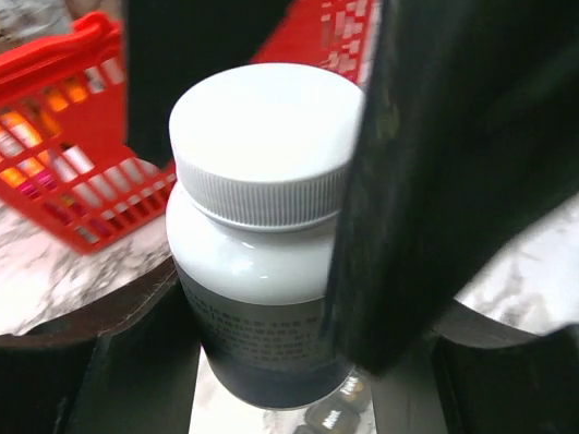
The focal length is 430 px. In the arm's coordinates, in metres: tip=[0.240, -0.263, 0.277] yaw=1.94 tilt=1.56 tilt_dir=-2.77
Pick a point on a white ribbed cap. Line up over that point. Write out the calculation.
White ribbed cap: pixel (263, 133)
Spot straight below the gripper: (285, 249)
Gap right in the picture ≈ 0.005 m (as if seen from straight overhead; perspective puts the point's pixel left of the landing spot)
Gap up in the picture ≈ -0.022 m (as if seen from straight overhead; perspective puts the point's pixel above the landing spot)
Picture right, in the arm's axes = (cos(yaw), sin(yaw)) = (cos(1.94), sin(1.94)) = (-0.361, 0.933)
Picture up, in the arm's axes = (-sin(yaw), cos(yaw)) = (-0.933, -0.361)
Move = gap right * picture right + gap up * picture up = 0.005 * (-0.361, 0.933) + (-0.022) * (-0.933, -0.361) = (0.019, 0.013) m
Target = tip + move = (0.240, -0.263) + (0.019, 0.013) = (0.259, -0.250) m
Length of the move = sqrt(0.019^2 + 0.013^2) = 0.023 m
Lined up to begin with (within 0.02 m)? 0.023 >= 0.02, so no
